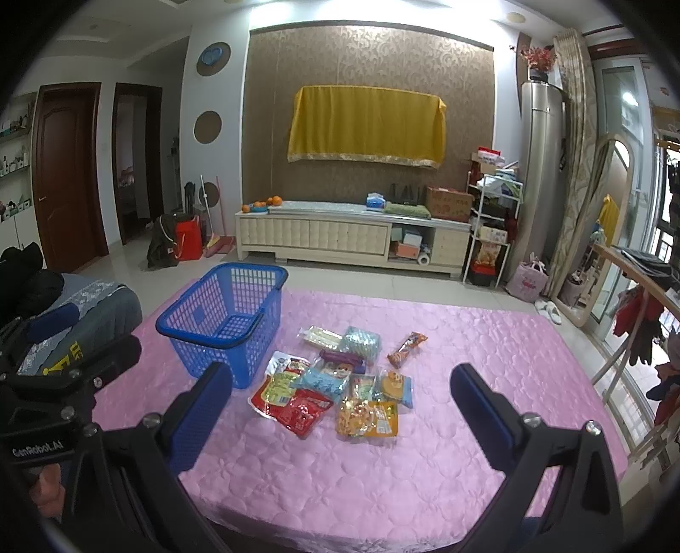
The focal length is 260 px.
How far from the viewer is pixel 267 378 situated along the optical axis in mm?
417

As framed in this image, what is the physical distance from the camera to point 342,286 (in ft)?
5.37

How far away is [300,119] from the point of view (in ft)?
5.31

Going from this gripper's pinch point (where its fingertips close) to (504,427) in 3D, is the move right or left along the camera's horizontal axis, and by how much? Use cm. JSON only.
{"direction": "right", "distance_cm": 5.1}

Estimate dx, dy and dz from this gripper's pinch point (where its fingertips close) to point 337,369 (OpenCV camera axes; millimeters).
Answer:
(-8, 98, 290)

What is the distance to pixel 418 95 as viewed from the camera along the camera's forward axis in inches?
57.31

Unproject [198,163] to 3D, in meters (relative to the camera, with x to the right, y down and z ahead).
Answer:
(-1.267, -1.117, 1.855)

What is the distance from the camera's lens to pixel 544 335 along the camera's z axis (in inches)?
21.92

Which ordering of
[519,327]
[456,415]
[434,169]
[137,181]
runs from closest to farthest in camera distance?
[456,415] → [519,327] → [434,169] → [137,181]

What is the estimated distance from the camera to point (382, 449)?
12.58 inches

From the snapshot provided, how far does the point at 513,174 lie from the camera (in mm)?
1391

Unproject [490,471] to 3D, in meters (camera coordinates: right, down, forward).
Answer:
(0.222, 0.271, 0.266)

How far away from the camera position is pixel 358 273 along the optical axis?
181.0 centimetres

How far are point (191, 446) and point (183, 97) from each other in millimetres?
2718

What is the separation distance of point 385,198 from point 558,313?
1.59 meters

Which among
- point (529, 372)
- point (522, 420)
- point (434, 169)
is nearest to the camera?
point (522, 420)

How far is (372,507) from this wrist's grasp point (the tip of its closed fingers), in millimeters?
264

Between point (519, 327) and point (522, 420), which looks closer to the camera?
point (522, 420)

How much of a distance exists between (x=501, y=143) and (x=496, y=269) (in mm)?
1042

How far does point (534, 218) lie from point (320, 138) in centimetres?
167.3

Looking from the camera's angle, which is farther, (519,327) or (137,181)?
(137,181)

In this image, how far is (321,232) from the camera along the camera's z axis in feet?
5.78

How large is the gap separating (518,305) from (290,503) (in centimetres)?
185.7

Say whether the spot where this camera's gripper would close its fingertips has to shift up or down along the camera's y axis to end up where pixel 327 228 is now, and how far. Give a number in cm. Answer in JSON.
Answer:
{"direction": "up", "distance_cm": 45.0}

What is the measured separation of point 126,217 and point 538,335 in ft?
15.50

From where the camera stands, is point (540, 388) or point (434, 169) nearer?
point (540, 388)

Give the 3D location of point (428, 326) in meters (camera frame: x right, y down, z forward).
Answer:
(0.208, 0.088, 0.594)
